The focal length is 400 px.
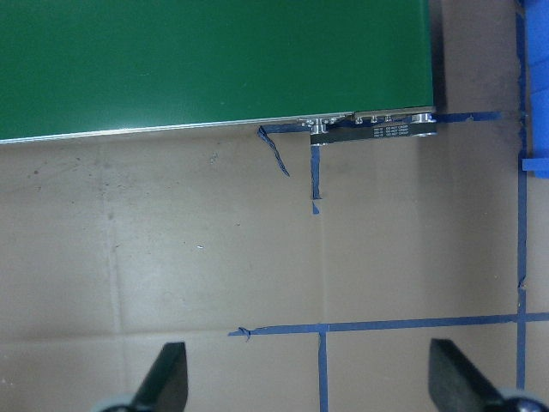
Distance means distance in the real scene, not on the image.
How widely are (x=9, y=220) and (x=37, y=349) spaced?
0.16 meters

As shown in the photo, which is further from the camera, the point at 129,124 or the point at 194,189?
the point at 194,189

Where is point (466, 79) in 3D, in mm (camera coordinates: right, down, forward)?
(216, -144, 453)

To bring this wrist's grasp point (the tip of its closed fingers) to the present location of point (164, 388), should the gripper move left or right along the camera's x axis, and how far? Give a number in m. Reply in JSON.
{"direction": "left", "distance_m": 0.045}

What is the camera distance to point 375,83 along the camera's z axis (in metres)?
0.39

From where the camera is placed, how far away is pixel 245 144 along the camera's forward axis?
464mm

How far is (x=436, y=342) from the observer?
0.460ft

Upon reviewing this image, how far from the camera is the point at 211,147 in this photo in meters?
0.47

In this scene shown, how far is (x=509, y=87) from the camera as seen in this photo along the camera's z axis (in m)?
0.45

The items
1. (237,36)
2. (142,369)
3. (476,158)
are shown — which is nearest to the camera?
(237,36)

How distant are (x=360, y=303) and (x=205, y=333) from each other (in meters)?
0.19

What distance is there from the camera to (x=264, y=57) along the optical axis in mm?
388

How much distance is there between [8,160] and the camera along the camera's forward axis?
47.1 centimetres

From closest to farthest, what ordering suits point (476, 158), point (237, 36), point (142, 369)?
point (237, 36), point (476, 158), point (142, 369)

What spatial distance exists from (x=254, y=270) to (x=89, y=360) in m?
0.23

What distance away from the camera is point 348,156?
46.3 cm

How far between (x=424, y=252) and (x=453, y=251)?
1.35 inches

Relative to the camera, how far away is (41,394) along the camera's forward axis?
495 mm

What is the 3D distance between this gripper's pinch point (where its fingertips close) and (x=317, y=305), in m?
0.33

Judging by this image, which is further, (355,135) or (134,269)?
(134,269)

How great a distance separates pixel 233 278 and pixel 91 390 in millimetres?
229

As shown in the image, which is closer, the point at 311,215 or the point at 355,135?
the point at 355,135

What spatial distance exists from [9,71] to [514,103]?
1.778 ft

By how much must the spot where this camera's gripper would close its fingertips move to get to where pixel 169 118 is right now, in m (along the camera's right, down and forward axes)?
(-0.117, -0.143, 0.233)

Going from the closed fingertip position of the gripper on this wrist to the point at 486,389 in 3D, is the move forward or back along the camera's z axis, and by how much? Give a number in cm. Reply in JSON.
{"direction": "back", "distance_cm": 4.9}

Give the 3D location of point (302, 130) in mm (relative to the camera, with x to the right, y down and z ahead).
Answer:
(30, -87, 461)

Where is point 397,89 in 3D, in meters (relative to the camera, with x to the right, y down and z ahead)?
(0.117, -0.113, 0.386)
